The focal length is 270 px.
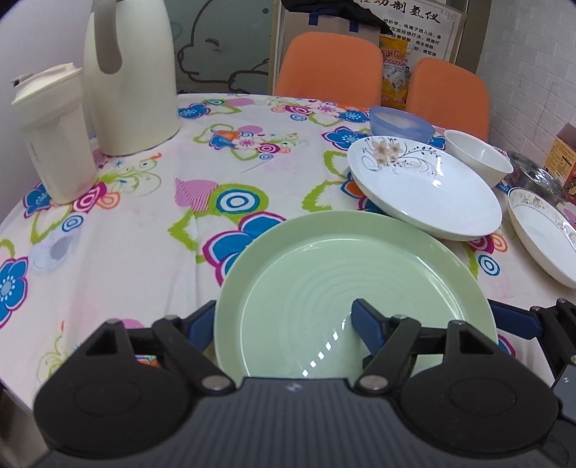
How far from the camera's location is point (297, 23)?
89.4cm

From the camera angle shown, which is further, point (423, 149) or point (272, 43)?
point (272, 43)

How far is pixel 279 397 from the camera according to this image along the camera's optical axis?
5.5cm

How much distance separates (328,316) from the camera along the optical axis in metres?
0.16

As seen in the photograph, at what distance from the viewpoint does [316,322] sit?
0.15 metres

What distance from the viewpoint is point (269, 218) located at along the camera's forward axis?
0.23m

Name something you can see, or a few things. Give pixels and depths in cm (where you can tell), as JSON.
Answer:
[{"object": "cream jug", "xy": [133, 72], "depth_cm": 22.4}, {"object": "white flower-patterned plate", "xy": [425, 190], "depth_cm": 28.6}, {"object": "blue bowl", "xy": [398, 122]}, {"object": "white bowl", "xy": [478, 158]}, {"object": "glass bowl", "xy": [537, 177]}, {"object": "lidded cup", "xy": [54, 133]}]

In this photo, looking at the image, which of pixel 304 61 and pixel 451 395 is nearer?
pixel 451 395

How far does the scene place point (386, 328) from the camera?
0.357ft

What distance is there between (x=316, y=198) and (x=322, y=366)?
160mm

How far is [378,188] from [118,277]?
254 mm

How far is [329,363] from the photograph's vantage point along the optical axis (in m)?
0.14

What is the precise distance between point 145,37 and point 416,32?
4.441 ft

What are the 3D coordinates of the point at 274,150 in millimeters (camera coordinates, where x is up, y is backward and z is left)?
(109, -316, 29)

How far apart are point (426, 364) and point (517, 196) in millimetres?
295

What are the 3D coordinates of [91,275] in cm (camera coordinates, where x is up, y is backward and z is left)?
(-2.8, -16.2, 16.1)

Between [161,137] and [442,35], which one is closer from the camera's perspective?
[161,137]

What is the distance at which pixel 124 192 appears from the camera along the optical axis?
0.771 ft
